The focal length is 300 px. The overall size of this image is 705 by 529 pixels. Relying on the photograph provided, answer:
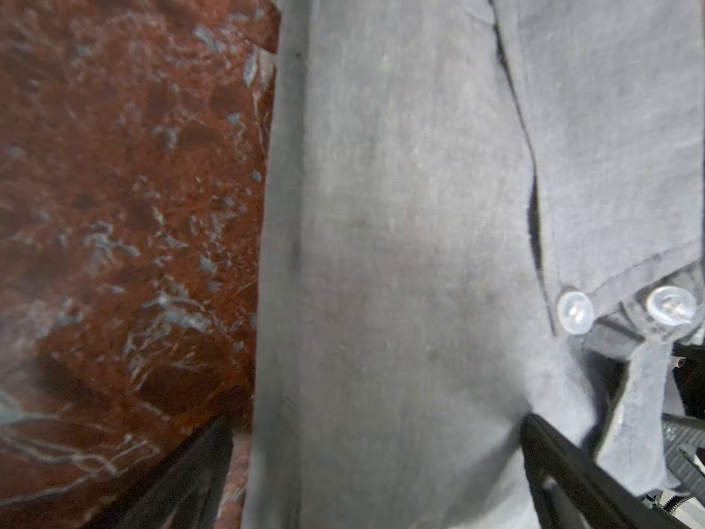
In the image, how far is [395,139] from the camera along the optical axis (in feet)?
0.250

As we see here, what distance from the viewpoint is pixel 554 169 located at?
0.081 m

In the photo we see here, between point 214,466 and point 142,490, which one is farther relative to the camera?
point 214,466

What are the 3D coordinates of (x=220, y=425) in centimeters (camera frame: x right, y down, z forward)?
(-4.0, 4.6, 9.4)

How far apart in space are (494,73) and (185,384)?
120 mm

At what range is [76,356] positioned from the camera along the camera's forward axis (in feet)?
0.264

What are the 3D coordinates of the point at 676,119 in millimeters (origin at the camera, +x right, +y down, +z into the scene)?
(90, -37, 75)

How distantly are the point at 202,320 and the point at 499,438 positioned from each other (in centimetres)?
10.0

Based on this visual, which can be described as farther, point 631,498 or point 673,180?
point 673,180

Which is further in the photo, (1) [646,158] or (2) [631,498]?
(1) [646,158]

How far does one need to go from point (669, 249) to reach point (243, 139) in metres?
0.131

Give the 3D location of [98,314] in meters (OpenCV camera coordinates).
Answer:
(-0.064, 0.012, 0.080)

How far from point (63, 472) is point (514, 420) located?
0.426 feet

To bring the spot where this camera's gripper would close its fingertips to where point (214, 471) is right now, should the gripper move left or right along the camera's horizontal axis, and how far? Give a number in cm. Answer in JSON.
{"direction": "left", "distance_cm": 4.7}

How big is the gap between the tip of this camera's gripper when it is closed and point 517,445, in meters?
0.049

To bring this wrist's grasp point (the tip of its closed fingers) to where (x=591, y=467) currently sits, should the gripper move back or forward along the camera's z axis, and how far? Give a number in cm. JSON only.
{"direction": "back", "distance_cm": 3.0}

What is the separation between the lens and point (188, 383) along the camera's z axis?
0.093 m

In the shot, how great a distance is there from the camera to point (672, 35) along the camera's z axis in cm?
7.1

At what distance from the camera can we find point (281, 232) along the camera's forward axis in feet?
0.298

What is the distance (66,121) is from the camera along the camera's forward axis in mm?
71

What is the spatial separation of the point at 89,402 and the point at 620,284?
0.511ft

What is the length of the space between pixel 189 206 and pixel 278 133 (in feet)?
0.101

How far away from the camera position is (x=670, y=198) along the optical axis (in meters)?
0.079

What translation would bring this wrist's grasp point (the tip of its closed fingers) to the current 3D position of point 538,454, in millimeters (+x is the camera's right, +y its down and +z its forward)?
(45, -1, -15)

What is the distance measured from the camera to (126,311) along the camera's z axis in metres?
0.083
